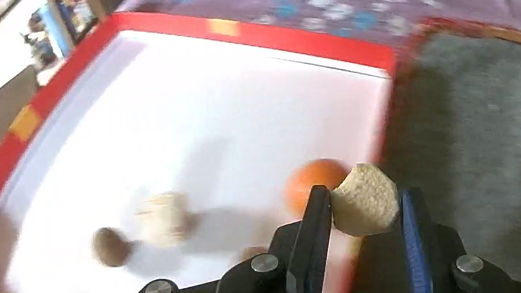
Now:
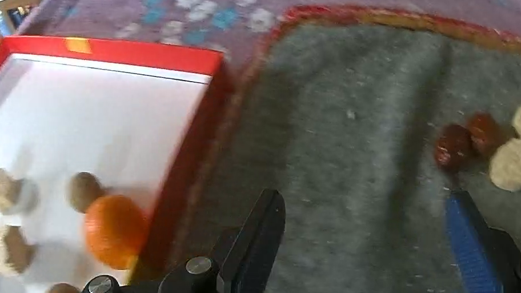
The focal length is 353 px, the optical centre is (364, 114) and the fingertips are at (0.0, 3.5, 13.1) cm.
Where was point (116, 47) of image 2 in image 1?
[271, 33]
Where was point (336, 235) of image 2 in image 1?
[501, 196]
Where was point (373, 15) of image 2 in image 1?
[493, 30]
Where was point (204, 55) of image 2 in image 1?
[375, 49]
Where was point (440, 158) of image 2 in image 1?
out of view
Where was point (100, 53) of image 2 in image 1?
[251, 38]
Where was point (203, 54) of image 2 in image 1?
[374, 48]
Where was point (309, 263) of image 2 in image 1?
[484, 217]
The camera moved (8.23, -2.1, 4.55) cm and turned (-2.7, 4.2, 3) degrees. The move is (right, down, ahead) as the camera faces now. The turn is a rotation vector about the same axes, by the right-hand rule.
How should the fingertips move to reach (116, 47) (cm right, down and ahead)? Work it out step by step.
Same point in image 1: (271, 33)
Lens distortion: too large to triangulate
Depth by eye ~ 19.5 cm
Right of the camera ~ -17.0 cm
Down from the camera ~ -4.6 cm
Offset = (right, down, depth) - fingertips = (-17.0, -4.6, 19.5) - (0.0, 3.5, 13.1) = (-17.0, -8.1, 6.4) cm
Would the fingertips close on that exact spot? no
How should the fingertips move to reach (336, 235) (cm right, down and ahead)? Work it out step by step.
Same point in image 1: (501, 196)
Lens distortion: too large to triangulate
Depth by eye ~ 15.8 cm
Right of the camera ~ -1.3 cm
Down from the camera ~ 5.7 cm
Offset = (right, down, depth) - fingertips = (-1.3, 5.7, 15.8) - (0.0, 3.5, 13.1) = (-1.3, 2.2, 2.7) cm
Would the fingertips close on that exact spot? no
